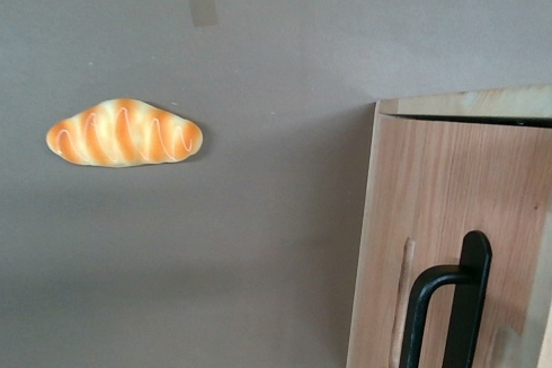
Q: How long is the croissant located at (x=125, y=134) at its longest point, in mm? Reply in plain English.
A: From one end to the other, the croissant located at (x=125, y=134) is roughly 136 mm.
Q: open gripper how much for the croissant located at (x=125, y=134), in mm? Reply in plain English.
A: A gripper closing on the croissant located at (x=125, y=134) needs an opening of about 62 mm.
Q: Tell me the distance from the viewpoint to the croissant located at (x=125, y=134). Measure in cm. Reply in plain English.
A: The croissant located at (x=125, y=134) appears at a camera distance of 39.9 cm.
